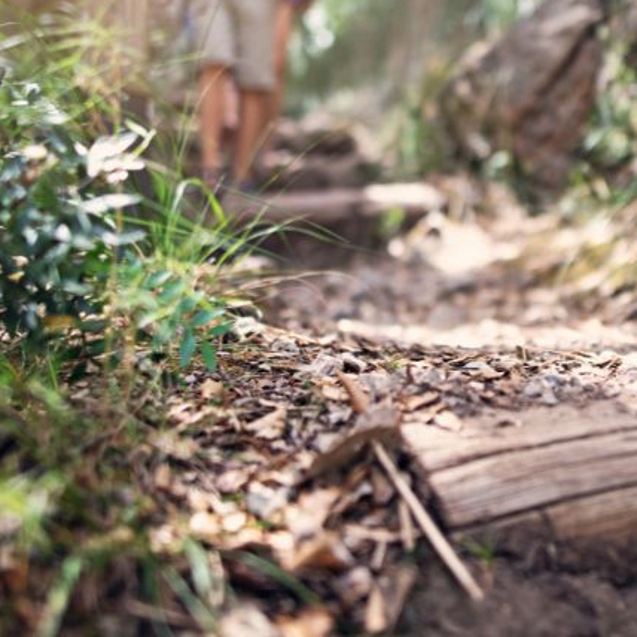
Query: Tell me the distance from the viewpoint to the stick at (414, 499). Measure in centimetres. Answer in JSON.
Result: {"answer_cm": 91.1}
